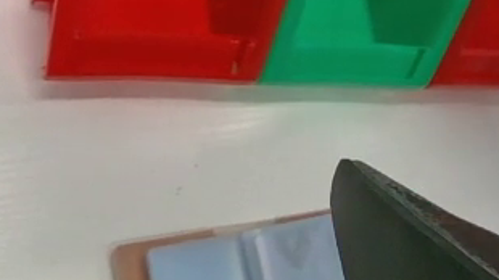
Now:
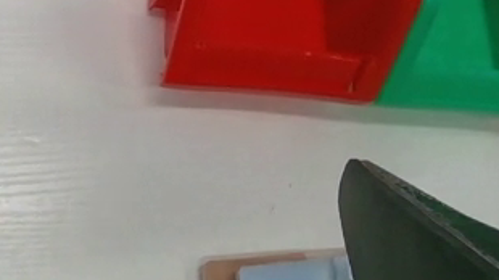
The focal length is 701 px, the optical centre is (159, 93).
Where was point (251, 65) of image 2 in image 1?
[141, 51]
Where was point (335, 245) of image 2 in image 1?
[244, 221]
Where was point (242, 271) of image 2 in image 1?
[151, 252]
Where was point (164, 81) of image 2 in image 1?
[49, 73]
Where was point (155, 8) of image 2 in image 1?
[37, 2]
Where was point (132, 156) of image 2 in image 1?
[31, 149]
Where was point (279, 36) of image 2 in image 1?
[169, 22]
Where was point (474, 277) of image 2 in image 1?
on the gripper
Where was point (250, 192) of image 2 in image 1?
[150, 174]
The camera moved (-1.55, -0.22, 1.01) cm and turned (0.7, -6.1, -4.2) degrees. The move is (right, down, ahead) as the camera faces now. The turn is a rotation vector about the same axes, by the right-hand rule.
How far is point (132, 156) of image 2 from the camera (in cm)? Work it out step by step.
Match in image 1: (31, 149)
Lens distortion: small
Corrected for the turn = (31, 149) rotated by (-0.7, 6.1, 4.2) degrees = (103, 150)
Parallax in x = 103 − 132 = -29 px
Pixels from centre = 103 − 159 = -56 px
Depth = (focal length × move right − pixels from centre × move ahead) ÷ parallax = (701 × (-1.55) − (-56) × 1.01) ÷ (-29) = (-1086.55 − (-56.56)) ÷ (-29) = -1029.99 ÷ (-29) = 35.5 cm
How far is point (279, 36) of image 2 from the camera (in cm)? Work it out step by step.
Match in image 1: (169, 22)
Lens distortion: small
Corrected for the turn = (169, 22) rotated by (-0.7, 6.1, 4.2) degrees = (249, 34)
Parallax in x = 249 − 279 = -30 px
Pixels from centre = 249 − 159 = 90 px
Depth = (focal length × move right − pixels from centre × move ahead) ÷ parallax = (701 × (-1.55) − 90 × 1.01) ÷ (-30) = (-1086.55 − 90.9) ÷ (-30) = -1177.45 ÷ (-30) = 39.2 cm
